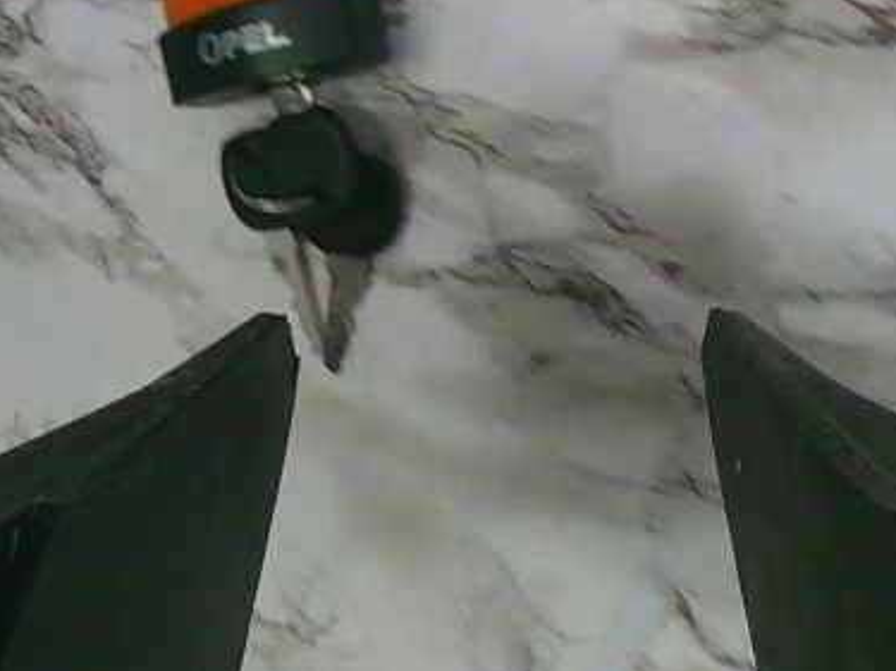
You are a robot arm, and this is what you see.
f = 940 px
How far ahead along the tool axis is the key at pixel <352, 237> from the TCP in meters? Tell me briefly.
0.047 m forward.
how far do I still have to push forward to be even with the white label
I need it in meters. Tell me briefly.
About 0.064 m.
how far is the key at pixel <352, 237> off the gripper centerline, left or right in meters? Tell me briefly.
0.034 m to the left, approximately.
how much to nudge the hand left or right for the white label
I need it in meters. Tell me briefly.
0.048 m to the left, roughly.
